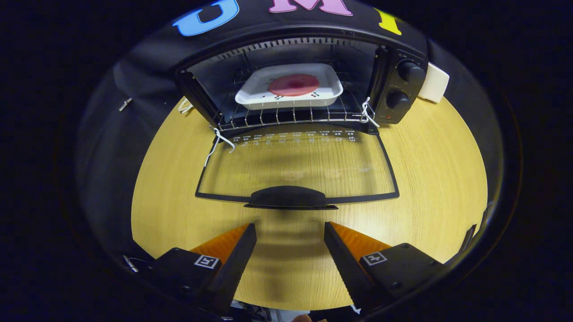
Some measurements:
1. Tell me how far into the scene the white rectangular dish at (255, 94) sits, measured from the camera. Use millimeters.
185 mm.
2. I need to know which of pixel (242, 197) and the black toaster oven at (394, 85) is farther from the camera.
Pixel (242, 197).
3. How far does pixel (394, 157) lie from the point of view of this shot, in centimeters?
20.9 cm.
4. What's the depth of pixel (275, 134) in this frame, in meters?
0.255 m.
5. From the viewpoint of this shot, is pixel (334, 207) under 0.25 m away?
Yes.
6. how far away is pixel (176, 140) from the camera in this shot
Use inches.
12.0 in.
